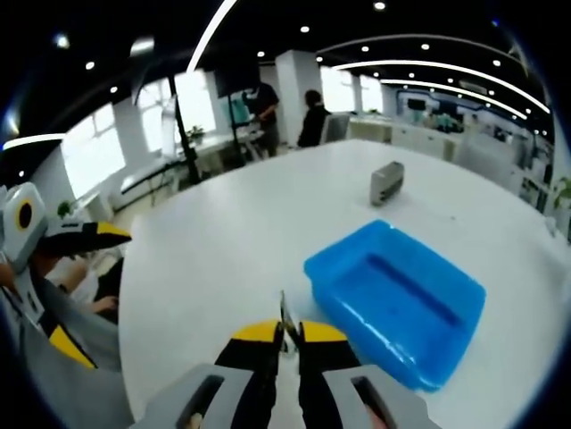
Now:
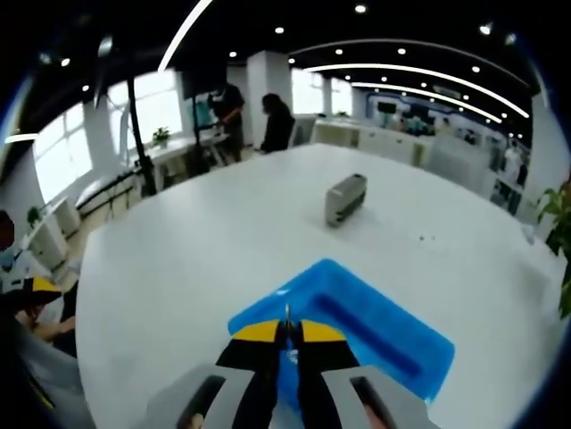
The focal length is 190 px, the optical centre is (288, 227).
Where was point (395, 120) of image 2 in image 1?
[426, 117]
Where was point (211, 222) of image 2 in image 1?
[264, 202]
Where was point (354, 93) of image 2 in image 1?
[384, 90]
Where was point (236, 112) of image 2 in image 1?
[272, 109]
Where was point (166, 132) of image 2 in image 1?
[200, 130]
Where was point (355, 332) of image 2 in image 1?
[402, 284]
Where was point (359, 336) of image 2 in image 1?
[406, 287]
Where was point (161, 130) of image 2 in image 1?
[195, 127]
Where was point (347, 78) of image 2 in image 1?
[375, 75]
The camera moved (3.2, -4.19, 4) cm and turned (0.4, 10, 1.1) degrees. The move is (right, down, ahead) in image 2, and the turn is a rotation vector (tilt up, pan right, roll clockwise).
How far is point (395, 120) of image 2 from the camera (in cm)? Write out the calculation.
In image 1: (426, 117)
Lens distortion: too large to triangulate
Estimated depth ≈ 378.7 cm
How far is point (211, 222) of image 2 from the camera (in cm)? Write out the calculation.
In image 1: (264, 202)
Lens distortion: small
With the camera's turn undone = (264, 202) rotated by (-0.4, -10, -1.1) degrees = (229, 203)
Shift in y = 203 - 222 = -19 px
Pixels from centre = 203 - 227 = -24 px
Depth = (focal length × move down - pixels from centre × move ahead) / shift = (190 × (-4.19) - (-24) × 4) / (-19) = (-796.1 - (-96)) / (-19) = -700.1 / (-19) = 36.8 cm
